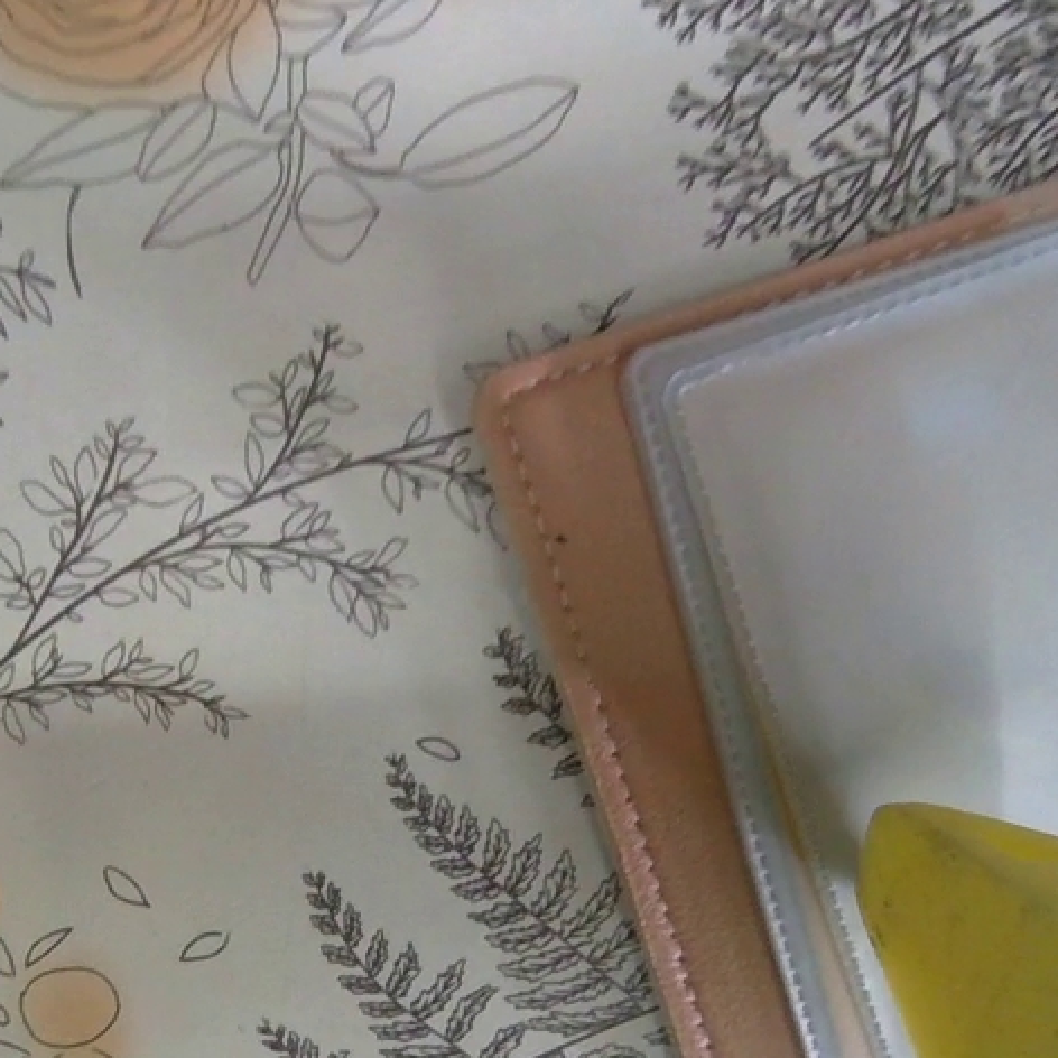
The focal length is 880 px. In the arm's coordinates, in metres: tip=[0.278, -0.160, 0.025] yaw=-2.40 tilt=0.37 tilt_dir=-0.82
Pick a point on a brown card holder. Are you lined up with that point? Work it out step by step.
Brown card holder: pixel (550, 415)
Where the gripper would land: (423, 816)
Offset right in the picture ≈ 0.015 m
Offset up in the picture ≈ 0.047 m
Picture right, in the arm's axes = (cos(yaw), sin(yaw)) = (cos(-2.40), sin(-2.40)) = (-0.737, -0.675)
Picture up, in the arm's axes = (-sin(yaw), cos(yaw)) = (0.675, -0.737)
Move = offset right × picture right + offset up × picture up = 0.015 × (-0.737, -0.675) + 0.047 × (0.675, -0.737) = (0.021, -0.045) m
Goal = tip + move = (0.278, -0.160) + (0.021, -0.045) = (0.299, -0.205) m
Distance to move = √(0.021² + (-0.045)²) = 0.050 m
Lined up (within 0.02 m)? 0.050 ≥ 0.02, so no
